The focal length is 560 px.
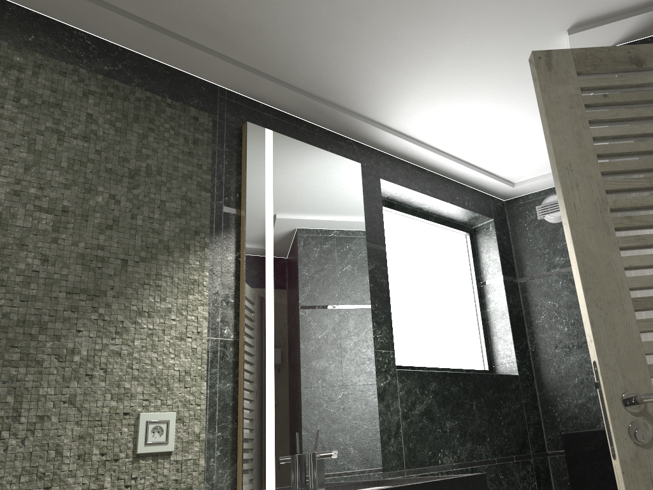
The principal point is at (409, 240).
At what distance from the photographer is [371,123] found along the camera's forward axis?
118 inches

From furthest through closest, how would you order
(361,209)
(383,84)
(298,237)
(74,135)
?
(361,209)
(383,84)
(298,237)
(74,135)

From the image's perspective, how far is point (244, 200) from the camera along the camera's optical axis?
2.42 metres

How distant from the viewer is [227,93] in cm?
258

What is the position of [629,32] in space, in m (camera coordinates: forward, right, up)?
(2.48, 0.98, 0.93)

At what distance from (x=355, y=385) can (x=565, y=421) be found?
161cm

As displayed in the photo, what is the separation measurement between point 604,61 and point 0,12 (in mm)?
2148

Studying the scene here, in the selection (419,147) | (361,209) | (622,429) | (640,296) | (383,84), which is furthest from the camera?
(419,147)

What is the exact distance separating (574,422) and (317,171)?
218 centimetres

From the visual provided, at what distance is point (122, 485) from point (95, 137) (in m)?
1.23

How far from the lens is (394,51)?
2.50 meters

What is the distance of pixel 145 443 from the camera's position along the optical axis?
72.7 inches

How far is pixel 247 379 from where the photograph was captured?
215cm

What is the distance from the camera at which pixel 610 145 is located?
1.85 m

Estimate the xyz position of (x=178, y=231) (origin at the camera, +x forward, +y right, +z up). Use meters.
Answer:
(2.19, -0.91, 0.04)

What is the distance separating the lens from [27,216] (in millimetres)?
1826

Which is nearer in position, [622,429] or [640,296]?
[622,429]

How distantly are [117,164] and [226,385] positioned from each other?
3.06ft

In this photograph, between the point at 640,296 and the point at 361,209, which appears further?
the point at 361,209

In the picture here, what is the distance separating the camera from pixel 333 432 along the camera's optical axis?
234cm

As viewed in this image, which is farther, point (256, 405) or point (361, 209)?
point (361, 209)

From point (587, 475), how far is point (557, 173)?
2.05 m

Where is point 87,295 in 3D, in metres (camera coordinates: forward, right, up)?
(1.88, -1.09, -0.19)
